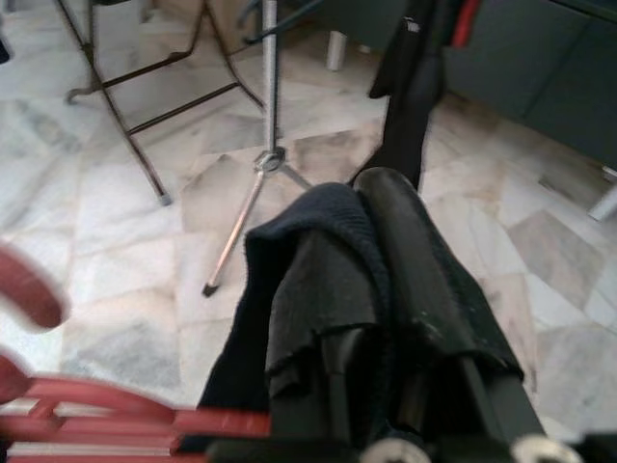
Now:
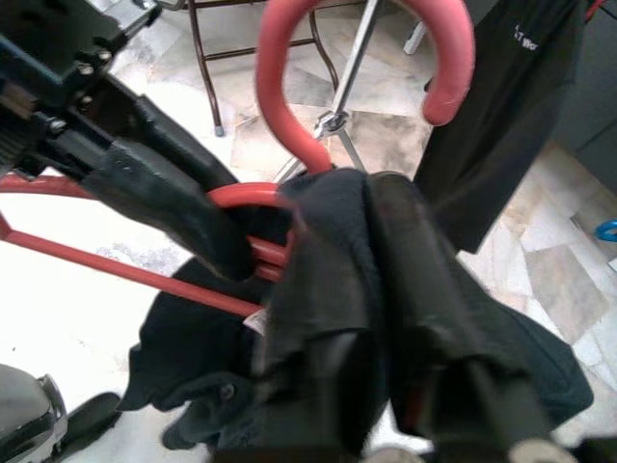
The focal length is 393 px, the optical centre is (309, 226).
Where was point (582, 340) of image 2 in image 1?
[592, 301]
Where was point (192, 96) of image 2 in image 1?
[128, 173]
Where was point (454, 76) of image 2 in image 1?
moved
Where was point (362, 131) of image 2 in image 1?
[311, 157]
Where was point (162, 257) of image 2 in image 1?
[136, 351]
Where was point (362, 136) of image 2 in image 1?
[311, 162]
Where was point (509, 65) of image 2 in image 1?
[421, 56]
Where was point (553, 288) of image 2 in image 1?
[546, 257]
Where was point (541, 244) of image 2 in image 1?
[519, 216]
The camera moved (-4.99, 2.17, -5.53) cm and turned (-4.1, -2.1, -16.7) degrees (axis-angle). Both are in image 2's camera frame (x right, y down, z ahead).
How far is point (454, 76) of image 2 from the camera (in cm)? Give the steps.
Same point in image 1: it moved, so can't triangulate
Depth ≈ 9.0 cm
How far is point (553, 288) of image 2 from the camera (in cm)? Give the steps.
Same point in image 1: (546, 257)
Lens distortion: small
Corrected for the turn = (546, 257) rotated by (4.1, 2.1, 16.7) degrees = (548, 299)
Disparity in y = 299 − 288 = 11 px
Pixels from centre = 299 − 226 = 73 px
Depth = (focal length × move down − pixels from centre × move ahead) ÷ disparity = (393 × 2.17 − 73 × (-5.53)) ÷ 11 = (852.81 − (-403.69)) ÷ 11 = 1256.5 ÷ 11 = 114.2 cm
